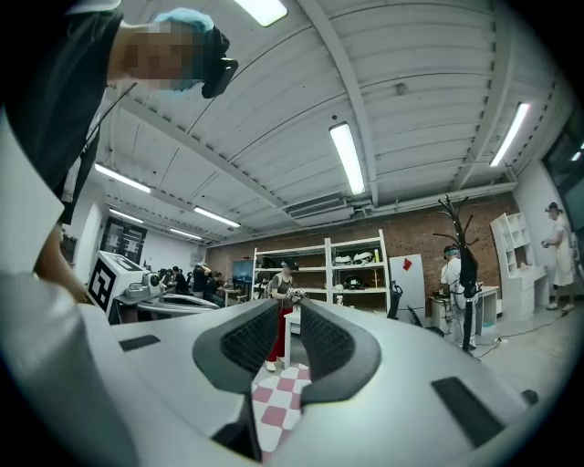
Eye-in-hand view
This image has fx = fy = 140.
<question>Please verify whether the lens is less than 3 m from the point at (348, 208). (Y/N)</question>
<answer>Y</answer>
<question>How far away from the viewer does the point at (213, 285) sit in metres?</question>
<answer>3.32 m</answer>
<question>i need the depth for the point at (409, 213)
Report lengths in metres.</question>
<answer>2.21 m</answer>
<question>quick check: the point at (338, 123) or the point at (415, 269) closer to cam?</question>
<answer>the point at (338, 123)</answer>
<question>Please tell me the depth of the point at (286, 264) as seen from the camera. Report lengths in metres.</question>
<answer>1.90 m</answer>
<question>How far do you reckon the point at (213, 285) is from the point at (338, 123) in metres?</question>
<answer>4.26 m</answer>
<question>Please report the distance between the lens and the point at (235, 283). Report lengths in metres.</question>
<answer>3.56 m</answer>
